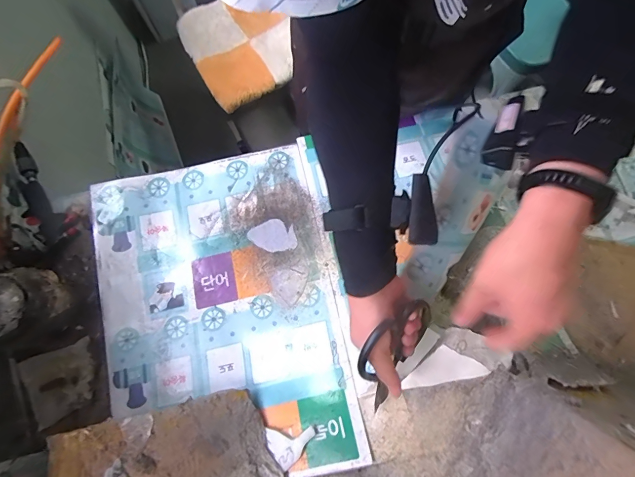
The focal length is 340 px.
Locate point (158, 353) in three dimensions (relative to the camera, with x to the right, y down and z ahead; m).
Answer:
(-0.250, 0.181, 0.542)

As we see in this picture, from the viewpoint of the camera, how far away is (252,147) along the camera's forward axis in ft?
4.15

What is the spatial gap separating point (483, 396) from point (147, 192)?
0.59m

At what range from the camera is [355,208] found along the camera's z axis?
13.39 inches

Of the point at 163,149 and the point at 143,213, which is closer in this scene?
the point at 143,213

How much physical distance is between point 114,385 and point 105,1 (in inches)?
46.12

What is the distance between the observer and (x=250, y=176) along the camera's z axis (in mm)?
609

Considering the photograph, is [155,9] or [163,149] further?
[155,9]

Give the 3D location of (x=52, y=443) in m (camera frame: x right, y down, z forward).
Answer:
(-0.320, 0.247, 0.416)

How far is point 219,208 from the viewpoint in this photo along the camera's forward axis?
0.60 meters

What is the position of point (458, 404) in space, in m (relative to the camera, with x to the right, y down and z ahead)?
(0.171, 0.202, 0.419)

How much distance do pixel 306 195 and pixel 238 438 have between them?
0.38 meters

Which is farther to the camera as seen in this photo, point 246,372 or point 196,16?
point 196,16

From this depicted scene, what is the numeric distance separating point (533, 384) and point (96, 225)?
26.35 inches

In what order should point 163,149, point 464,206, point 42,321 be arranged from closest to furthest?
point 464,206 → point 42,321 → point 163,149

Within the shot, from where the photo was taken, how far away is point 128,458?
42.4 centimetres

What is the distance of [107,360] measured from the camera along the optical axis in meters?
0.54

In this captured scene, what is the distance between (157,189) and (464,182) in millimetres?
492

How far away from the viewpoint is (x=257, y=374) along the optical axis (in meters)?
0.52

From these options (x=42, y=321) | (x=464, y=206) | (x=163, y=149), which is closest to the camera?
(x=464, y=206)

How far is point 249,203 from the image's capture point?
0.60 m

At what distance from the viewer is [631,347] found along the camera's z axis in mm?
497

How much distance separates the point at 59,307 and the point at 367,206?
47.3cm
